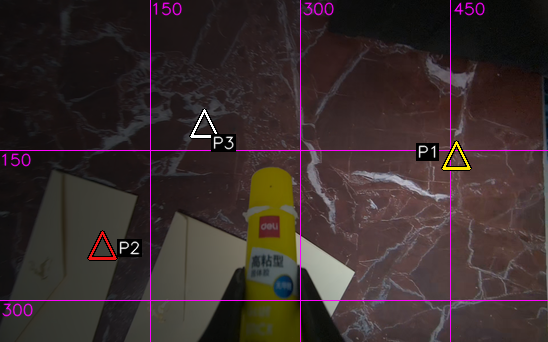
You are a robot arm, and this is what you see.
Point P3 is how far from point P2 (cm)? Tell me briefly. Straight-line distance, point P2 to point P3: 18.9 cm.
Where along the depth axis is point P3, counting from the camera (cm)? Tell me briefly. Along the camera's viewing axis, point P3 is 25.0 cm out.
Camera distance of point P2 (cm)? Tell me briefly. The distance from the camera to point P2 is 23.9 cm.
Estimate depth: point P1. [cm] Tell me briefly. From the lens, point P1 is about 25.2 cm away.
